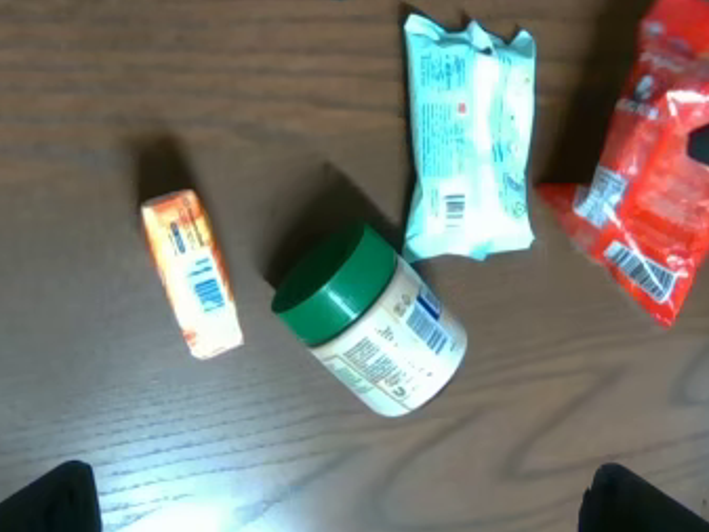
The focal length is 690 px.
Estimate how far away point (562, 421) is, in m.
0.45
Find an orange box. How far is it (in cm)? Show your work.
Location: (192, 270)
Endpoints: (164, 196), (222, 352)
Apparent size = √((222 - 164)² + (352 - 196)²) = 166 px
Real size ≈ 7.5 cm
Depth = focal length × real size / apparent size = 690 × 7.5 / 166 = 31.2 cm
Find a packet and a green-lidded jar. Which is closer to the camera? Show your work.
Packet: pixel (472, 70), depth ≈ 37.4 cm
Green-lidded jar: pixel (356, 303), depth ≈ 31.8 cm
Comparison: 31.8 < 37.4
Closer to the camera: green-lidded jar
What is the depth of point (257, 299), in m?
0.37
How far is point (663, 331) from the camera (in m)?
0.47
